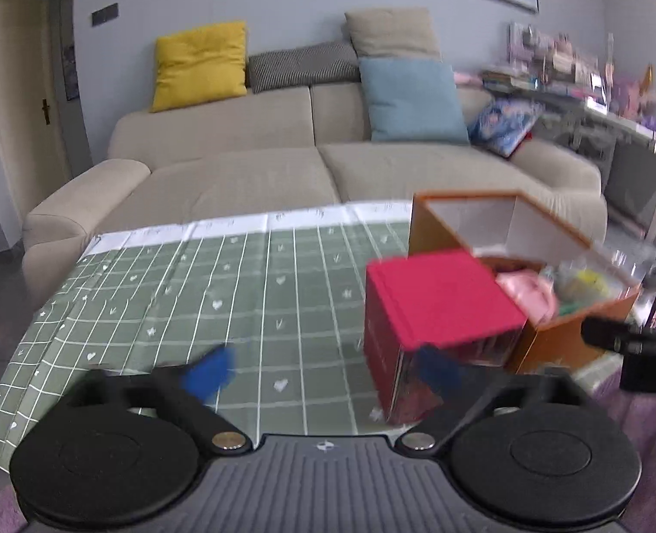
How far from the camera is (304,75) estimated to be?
1195 mm

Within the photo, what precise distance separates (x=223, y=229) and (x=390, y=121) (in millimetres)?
830

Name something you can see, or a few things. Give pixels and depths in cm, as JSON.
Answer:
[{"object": "red box", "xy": [440, 301], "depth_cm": 25.5}, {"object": "orange box", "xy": [553, 336], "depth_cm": 23.0}]

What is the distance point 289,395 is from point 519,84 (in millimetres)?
1620

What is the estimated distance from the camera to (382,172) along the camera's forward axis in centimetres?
87.1

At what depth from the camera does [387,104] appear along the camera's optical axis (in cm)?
113.9

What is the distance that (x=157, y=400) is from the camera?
0.076 m

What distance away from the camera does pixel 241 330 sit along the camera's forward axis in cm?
39.6

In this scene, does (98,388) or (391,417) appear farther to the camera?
(391,417)

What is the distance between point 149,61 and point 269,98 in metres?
0.683

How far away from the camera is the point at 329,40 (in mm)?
1236

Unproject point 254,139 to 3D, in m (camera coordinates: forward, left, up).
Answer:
(1.228, 0.300, 0.521)

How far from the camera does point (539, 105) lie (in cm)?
99.4

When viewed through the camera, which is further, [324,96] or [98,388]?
[324,96]

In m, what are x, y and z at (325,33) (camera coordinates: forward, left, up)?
(1.213, 0.008, 1.086)

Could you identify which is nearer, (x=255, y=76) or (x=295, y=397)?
(x=295, y=397)

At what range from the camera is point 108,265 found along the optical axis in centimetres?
54.6

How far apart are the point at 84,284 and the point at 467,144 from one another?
137.6 cm
